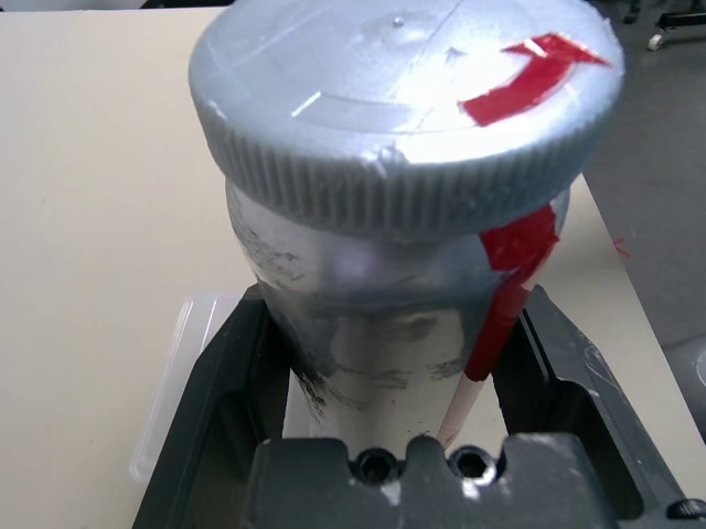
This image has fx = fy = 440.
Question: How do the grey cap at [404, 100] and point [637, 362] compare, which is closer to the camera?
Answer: grey cap at [404, 100]

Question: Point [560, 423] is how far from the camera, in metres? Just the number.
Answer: 0.081

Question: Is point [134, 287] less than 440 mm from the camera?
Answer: Yes

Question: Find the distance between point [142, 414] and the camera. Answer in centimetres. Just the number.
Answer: 22.0

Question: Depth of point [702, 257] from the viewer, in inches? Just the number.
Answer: 42.8

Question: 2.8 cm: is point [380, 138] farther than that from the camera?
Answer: Yes

